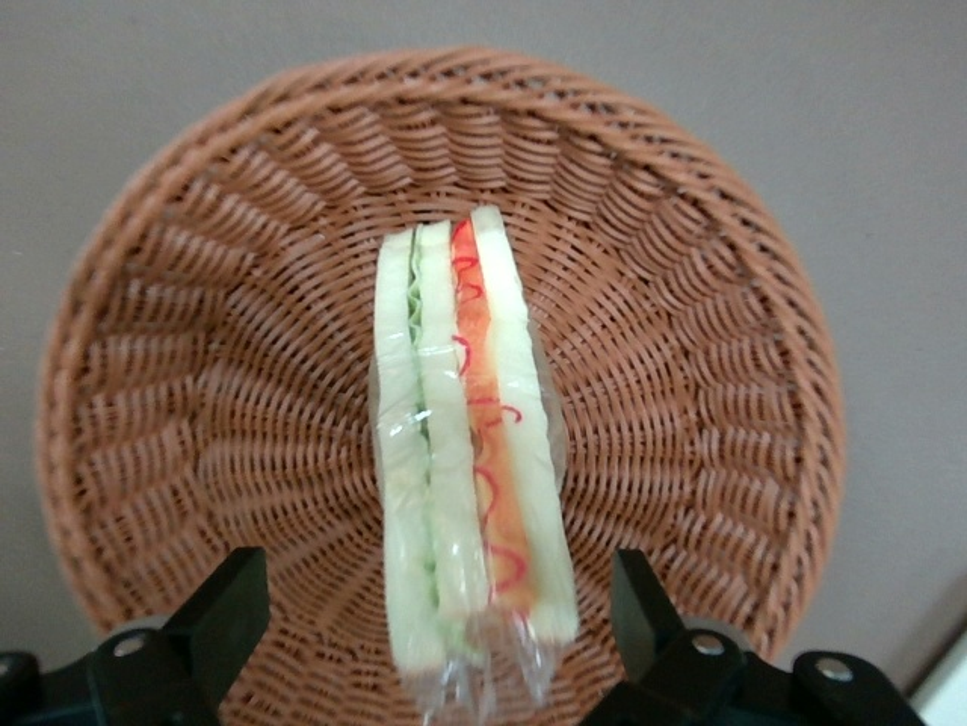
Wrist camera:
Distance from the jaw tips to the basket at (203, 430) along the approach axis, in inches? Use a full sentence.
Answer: The remaining forward travel before the fingers are even with the basket at (203, 430) is 3.7 in.
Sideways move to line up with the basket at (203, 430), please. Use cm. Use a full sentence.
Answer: The arm's lateral step to align the jaws with the basket at (203, 430) is 11.1 cm to the left.
